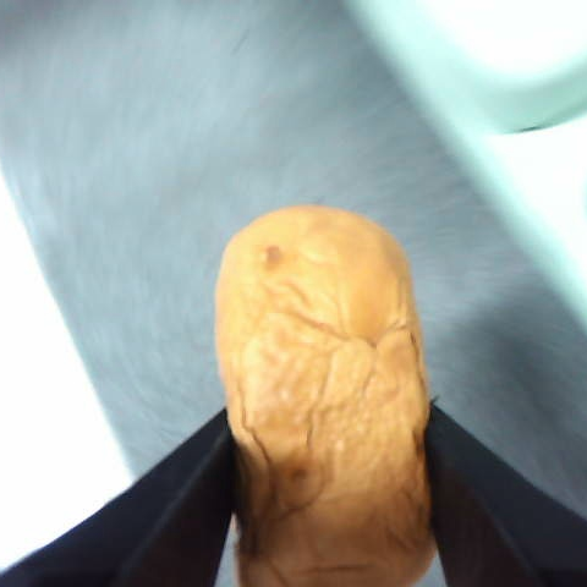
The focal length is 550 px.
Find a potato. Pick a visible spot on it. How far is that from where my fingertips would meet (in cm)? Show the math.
Where the fingertips would meet: pixel (332, 423), depth ≈ 12.3 cm
Potato: pixel (319, 333), depth ≈ 10.5 cm
Ahead = object depth − fingertip depth = 10.5 − 12.3 = -1.8 cm
Right of the fingertips ≈ -0.2 cm
Down from the fingertips ≈ -2.2 cm
Total distance = √(ahead² + right² + down²) = √((-1.8)² + (-0.2)² + (-2.2)²) = 2.8 cm
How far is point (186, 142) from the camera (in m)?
0.301
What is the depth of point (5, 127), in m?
0.319
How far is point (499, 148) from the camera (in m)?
0.213
